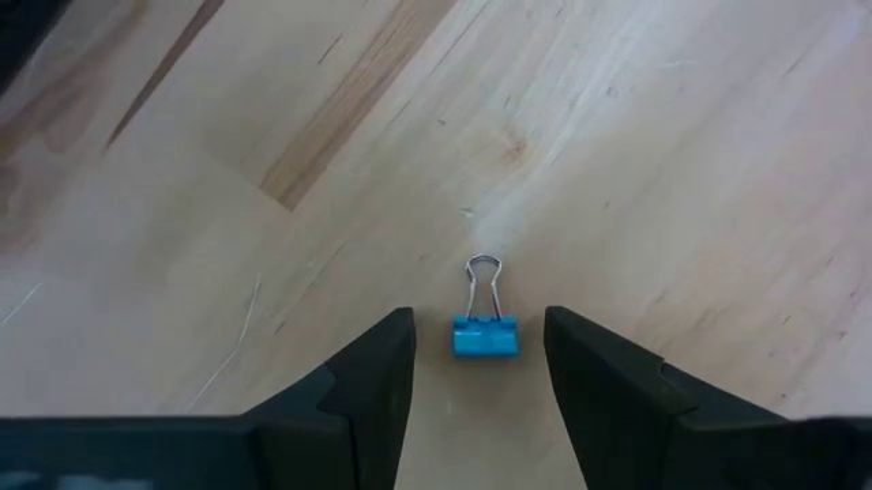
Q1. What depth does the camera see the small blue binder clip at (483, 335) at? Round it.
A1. Judging by eye, the small blue binder clip at (483, 335) is 11 centimeters from the camera.

